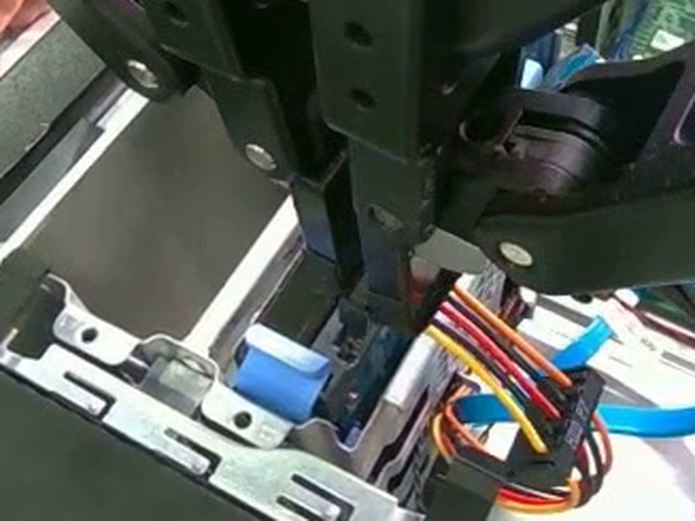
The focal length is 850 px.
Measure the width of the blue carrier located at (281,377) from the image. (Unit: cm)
1.6 cm
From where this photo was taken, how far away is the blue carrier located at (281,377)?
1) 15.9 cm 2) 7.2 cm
1
